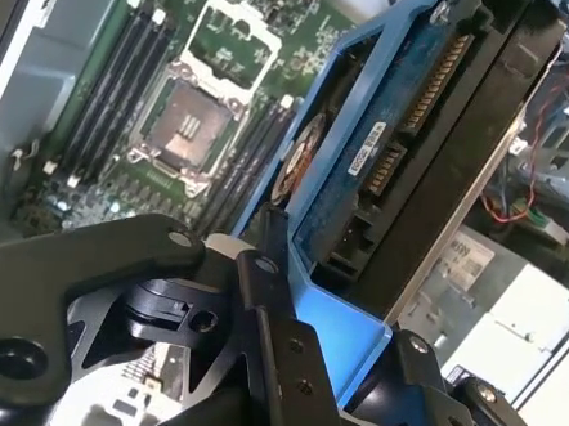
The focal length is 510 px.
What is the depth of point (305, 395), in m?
0.08
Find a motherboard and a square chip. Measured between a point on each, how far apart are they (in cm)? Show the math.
Motherboard: pixel (205, 62), depth: about 42.9 cm
Square chip: pixel (193, 120), depth: about 44.1 cm
Offset in the image plane: about 4.7 cm
Depth offset = 44.1 - 42.9 = 1.2 cm
Total distance = sqrt(offset in the image plane^2 + depth offset^2) = sqrt(4.7^2 + 1.2^2) = 4.9 cm
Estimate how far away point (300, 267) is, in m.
0.14
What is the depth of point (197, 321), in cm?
11.1
